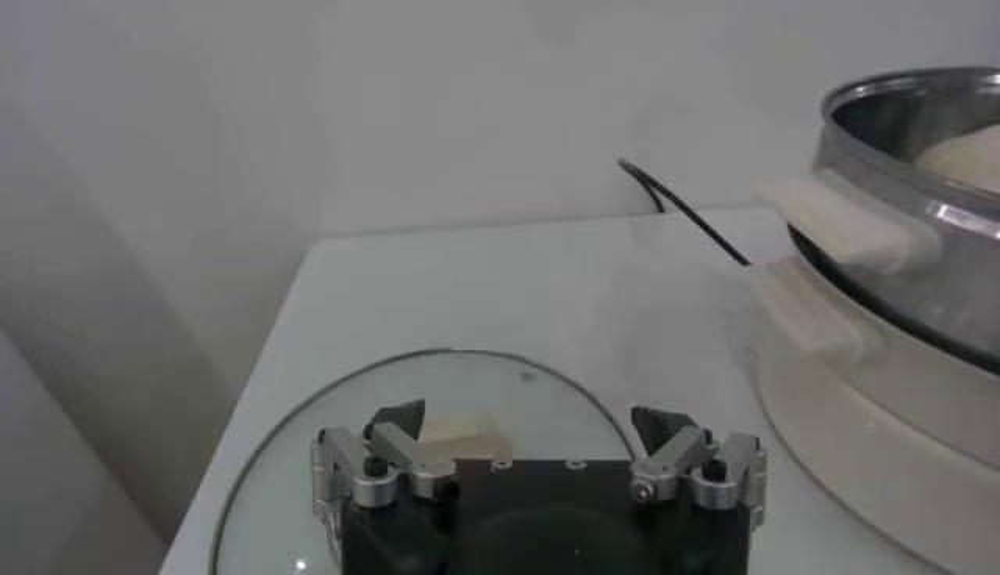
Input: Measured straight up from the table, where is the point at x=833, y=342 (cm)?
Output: 13.0 cm.
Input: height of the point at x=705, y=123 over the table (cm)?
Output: 11.4 cm.
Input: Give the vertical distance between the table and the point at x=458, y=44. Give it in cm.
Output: 21.3 cm.
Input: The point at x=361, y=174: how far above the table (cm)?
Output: 7.8 cm.
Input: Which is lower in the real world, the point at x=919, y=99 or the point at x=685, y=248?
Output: The point at x=685, y=248.
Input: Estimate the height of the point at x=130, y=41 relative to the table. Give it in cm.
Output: 23.3 cm.
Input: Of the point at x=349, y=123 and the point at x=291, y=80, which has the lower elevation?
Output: The point at x=349, y=123.
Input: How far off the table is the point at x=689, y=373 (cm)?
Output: 0.0 cm.
